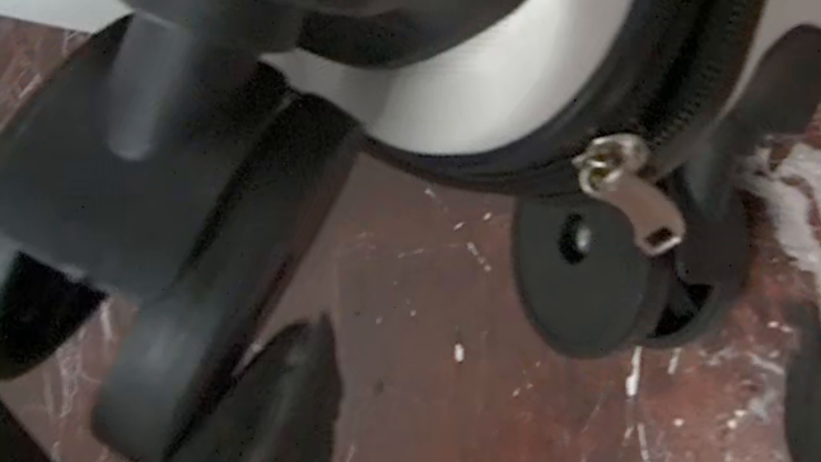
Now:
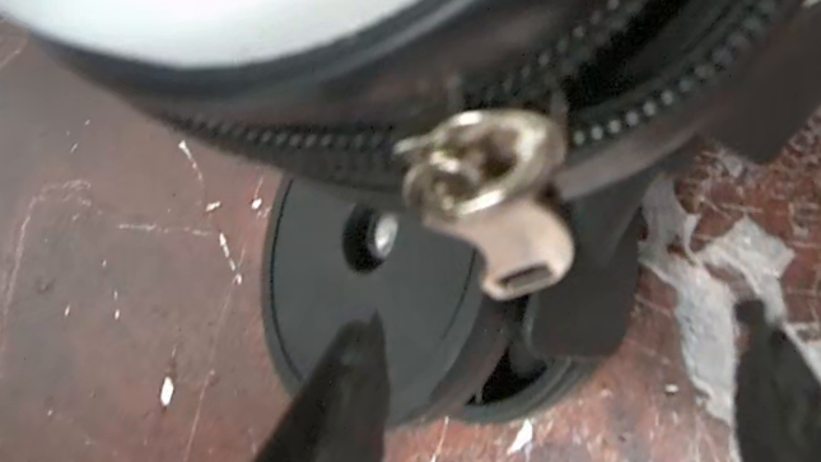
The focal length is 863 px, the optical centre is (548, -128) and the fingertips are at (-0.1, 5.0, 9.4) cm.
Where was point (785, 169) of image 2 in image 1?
[817, 105]
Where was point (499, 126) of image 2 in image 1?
[614, 142]
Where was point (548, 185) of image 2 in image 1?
[647, 167]
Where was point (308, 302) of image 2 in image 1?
[547, 291]
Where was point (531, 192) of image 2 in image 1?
[637, 173]
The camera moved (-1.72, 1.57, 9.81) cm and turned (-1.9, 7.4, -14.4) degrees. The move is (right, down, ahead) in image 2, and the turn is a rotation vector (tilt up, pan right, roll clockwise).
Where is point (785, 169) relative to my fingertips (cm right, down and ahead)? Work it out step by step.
Match in image 1: (817, 105)
Lens distortion: small
With the camera's turn undone = (817, 105) rotated by (1.9, -7.4, 14.4) degrees = (638, 113)
Disparity in x = 638 − 785 = -147 px
Pixels from centre = 638 − 548 = 90 px
Depth = (focal length × move right − pixels from centre × move ahead) / disparity = (863 × (-1.72) − 90 × 9.81) / (-147) = (-1484.36 − 882.9) / (-147) = -2367.26 / (-147) = 16.1 cm
Right of the camera ≈ 4.5 cm
Down from the camera ≈ 5.2 cm
From the fingertips = (right, down, depth) − fingertips = (4.5, 5.2, 16.1) − (-0.1, 5.0, 9.4) = (4.6, 0.2, 6.7) cm
Is that point where the fingertips would close? no
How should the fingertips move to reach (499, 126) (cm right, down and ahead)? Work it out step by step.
Match in image 1: (614, 142)
Lens distortion: small, but non-square pixels can throw off triangulation
Depth by eye ≈ 7.6 cm
Right of the camera = (x − centre x) × depth / focal length = (499 − 548) × 7.6 / 863 = -0.4 cm
Down from the camera = (y − centre y) × depth / focal length = (126 − (-128)) × 7.6 / 863 = 2.2 cm
From the fingertips = (right, down, depth) − fingertips = (-0.4, 2.2, 7.6) − (-0.1, 5.0, 9.4) = (-0.3, -2.8, -1.8) cm
Is that point where the fingertips would close? no
